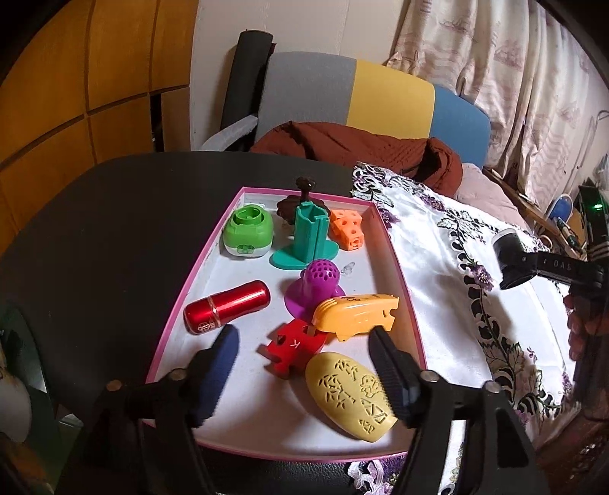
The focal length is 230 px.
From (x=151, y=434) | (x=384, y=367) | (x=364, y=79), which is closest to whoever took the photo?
(x=384, y=367)

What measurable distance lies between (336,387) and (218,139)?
711mm

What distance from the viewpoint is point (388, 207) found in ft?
1.20

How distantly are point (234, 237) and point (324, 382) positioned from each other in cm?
16.0

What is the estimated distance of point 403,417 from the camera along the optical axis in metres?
0.06

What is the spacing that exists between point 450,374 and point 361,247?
18.0 cm

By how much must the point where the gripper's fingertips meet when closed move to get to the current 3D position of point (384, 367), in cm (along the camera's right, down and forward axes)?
(3.4, 0.7, -4.4)

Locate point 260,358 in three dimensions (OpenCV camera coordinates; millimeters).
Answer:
(-32, 71, 170)

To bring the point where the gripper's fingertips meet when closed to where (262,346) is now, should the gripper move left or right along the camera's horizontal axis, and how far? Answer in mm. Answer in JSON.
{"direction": "left", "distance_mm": 32}

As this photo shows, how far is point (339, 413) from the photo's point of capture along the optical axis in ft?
0.41

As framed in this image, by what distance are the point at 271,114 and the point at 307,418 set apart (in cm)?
105.2

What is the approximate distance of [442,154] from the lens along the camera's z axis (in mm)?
660

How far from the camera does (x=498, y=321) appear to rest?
21.6 cm

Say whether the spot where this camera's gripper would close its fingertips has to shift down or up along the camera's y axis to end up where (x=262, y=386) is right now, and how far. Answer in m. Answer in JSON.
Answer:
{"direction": "down", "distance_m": 0.053}

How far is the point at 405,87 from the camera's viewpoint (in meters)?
0.72

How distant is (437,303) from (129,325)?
0.32 meters

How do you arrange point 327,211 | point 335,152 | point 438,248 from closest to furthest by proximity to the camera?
1. point 327,211
2. point 438,248
3. point 335,152

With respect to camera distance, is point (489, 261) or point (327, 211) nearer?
point (327, 211)

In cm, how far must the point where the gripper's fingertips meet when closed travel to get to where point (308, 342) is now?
4.4

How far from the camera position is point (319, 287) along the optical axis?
0.606 ft

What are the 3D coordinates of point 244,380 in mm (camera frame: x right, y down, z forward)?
(-43, 84, 155)

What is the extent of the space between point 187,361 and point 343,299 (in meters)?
0.13

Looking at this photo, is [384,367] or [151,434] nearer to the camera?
[384,367]

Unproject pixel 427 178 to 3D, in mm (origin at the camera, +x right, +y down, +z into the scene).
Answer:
(416, -292, 658)

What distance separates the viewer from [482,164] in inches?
33.77

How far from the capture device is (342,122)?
84.2cm

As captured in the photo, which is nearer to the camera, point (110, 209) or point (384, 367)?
point (384, 367)
